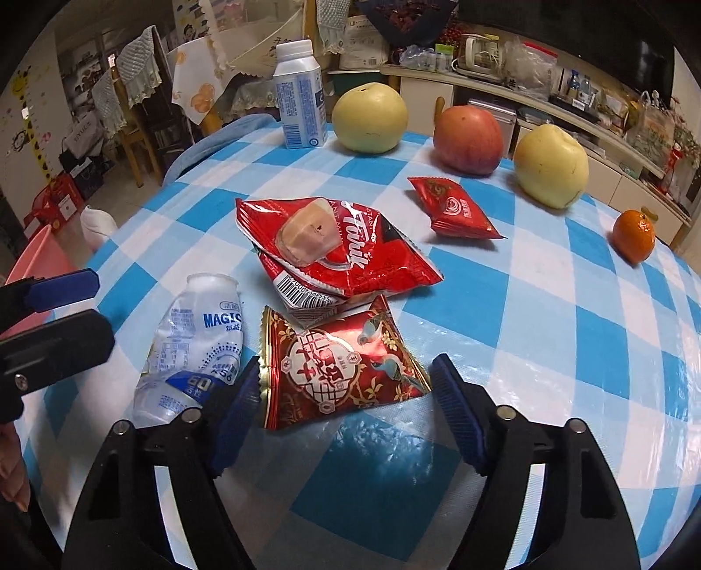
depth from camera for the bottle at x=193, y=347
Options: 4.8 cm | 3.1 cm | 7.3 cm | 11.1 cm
11.1 cm
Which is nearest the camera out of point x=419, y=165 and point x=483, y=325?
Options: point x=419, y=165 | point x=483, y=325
point x=483, y=325
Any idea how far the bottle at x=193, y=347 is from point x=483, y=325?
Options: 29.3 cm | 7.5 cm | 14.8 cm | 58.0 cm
14.8 cm
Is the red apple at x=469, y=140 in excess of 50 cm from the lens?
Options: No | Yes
No
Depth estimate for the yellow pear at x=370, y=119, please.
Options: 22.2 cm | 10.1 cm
22.2 cm
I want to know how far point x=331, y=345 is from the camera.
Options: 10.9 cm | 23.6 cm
10.9 cm
